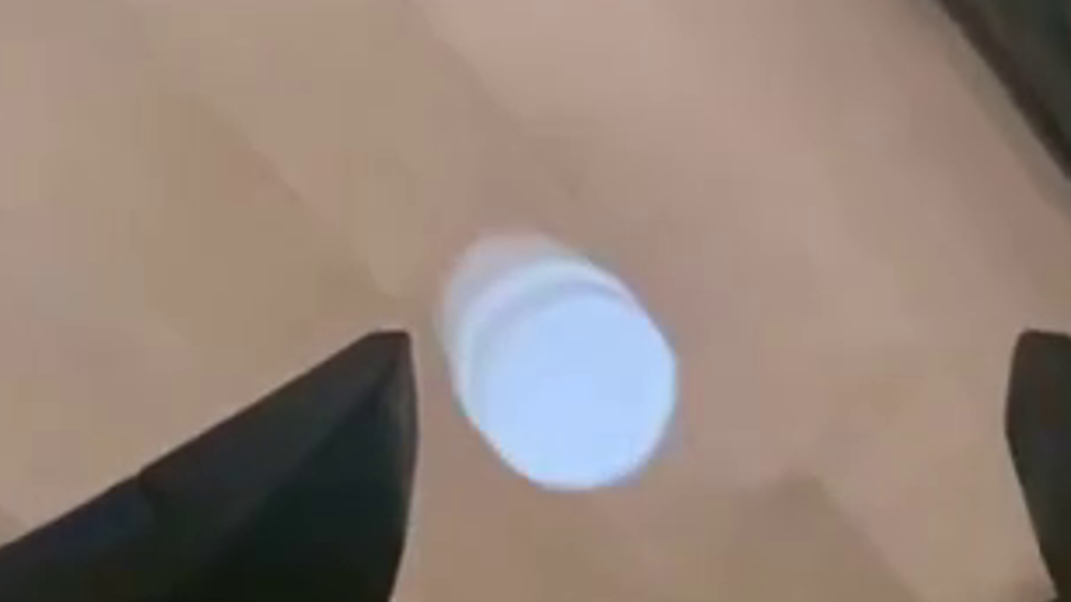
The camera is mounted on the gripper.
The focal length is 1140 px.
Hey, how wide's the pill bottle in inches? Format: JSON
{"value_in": 1.5}
